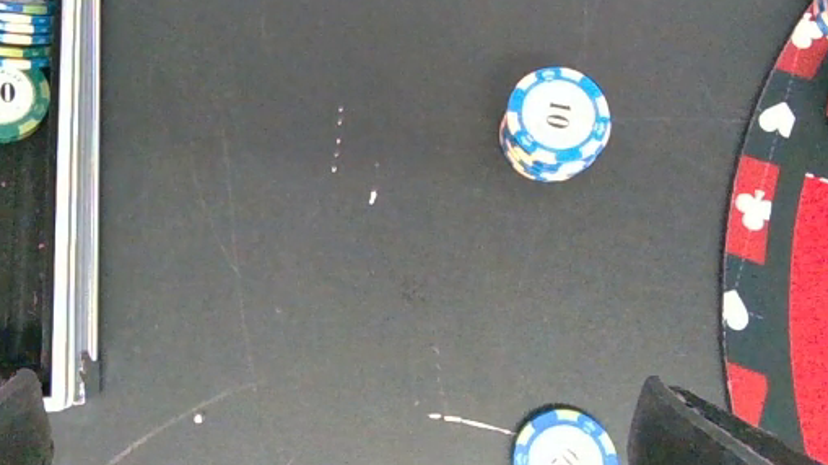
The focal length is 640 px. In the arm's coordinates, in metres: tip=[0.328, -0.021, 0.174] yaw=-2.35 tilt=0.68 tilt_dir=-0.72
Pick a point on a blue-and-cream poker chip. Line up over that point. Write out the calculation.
Blue-and-cream poker chip: pixel (565, 454)
Going straight down, the gripper lands at: (362, 374)
Error right in the image: about 0.078 m
Error up in the image: about -0.029 m
Image right, in the arm's axes = (cos(yaw), sin(yaw)) = (cos(-2.35), sin(-2.35)) = (-0.703, -0.711)
Image up, in the arm's axes = (-sin(yaw), cos(yaw)) = (0.711, -0.703)
Move = error right * image right + error up * image up = 0.078 * (-0.703, -0.711) + (-0.029) * (0.711, -0.703) = (-0.075, -0.035) m
Goal = tip + move = (0.328, -0.021) + (-0.075, -0.035) = (0.253, -0.056) m
Distance to move = sqrt((-0.075)^2 + (-0.035)^2) = 0.083 m
Lined up before the move (within 0.02 m)? 0.083 >= 0.02, so no
